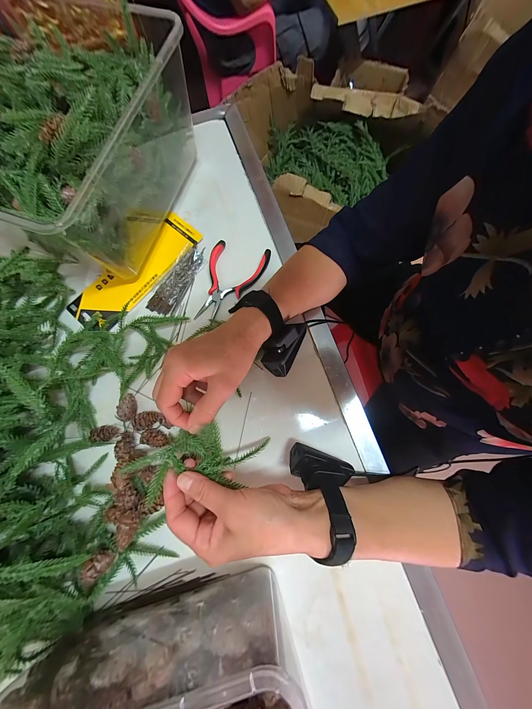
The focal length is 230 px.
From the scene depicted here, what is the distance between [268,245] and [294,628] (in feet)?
1.622

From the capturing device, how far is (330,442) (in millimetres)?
307

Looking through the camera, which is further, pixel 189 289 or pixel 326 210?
pixel 326 210

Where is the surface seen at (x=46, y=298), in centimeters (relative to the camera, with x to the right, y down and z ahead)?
(-33.6, -8.5, 35.7)

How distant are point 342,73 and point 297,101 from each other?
13.80 inches

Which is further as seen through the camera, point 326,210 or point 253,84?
point 253,84

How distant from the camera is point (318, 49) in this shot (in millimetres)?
943

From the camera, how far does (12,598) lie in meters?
0.211

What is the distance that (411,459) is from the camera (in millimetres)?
460

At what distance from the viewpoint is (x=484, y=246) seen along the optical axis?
21.7 cm

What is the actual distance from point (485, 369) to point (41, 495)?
517 mm

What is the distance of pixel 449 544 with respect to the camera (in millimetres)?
230

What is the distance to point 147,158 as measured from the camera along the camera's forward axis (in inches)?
11.61

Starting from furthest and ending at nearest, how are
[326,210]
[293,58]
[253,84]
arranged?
[293,58], [253,84], [326,210]

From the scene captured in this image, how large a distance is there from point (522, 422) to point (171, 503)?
33.6cm

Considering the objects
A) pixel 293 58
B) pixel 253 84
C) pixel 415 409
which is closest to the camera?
pixel 415 409

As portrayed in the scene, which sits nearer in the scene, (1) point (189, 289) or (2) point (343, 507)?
(2) point (343, 507)

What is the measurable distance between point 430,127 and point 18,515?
1.380m

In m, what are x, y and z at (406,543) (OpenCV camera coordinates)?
(0.136, 0.183, 0.226)

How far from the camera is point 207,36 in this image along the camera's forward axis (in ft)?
2.857

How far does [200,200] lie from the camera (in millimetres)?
387

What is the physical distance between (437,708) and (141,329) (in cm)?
56.2

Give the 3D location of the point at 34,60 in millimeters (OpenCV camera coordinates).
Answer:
(-283, -360, 285)
